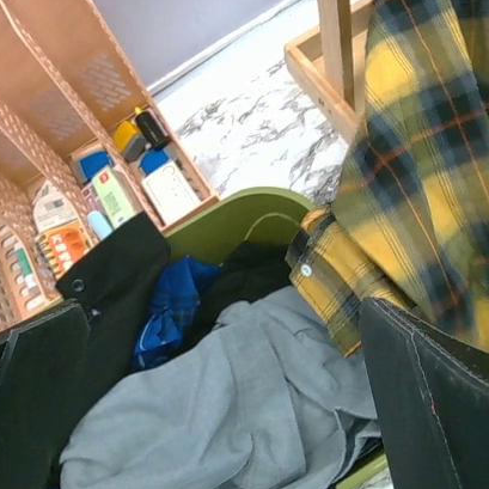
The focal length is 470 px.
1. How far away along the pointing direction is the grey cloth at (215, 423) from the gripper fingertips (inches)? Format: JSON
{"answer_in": 2.2}
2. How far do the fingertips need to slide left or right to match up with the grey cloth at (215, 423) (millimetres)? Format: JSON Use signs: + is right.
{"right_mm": -16}
